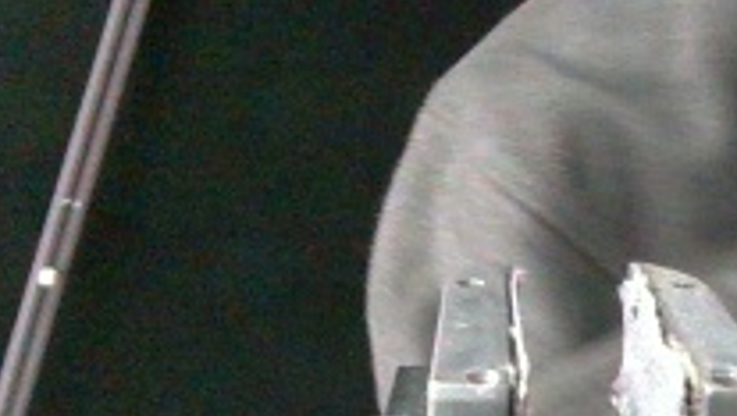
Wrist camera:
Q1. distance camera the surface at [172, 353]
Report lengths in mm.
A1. 1191

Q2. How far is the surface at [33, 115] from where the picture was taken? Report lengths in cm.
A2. 106.6

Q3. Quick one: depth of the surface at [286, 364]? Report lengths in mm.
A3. 1229

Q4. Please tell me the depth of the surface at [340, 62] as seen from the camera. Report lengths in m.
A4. 1.140

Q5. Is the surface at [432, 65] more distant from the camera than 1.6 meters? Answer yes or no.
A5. no

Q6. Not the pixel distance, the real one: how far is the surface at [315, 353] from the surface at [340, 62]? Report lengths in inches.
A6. 17.6

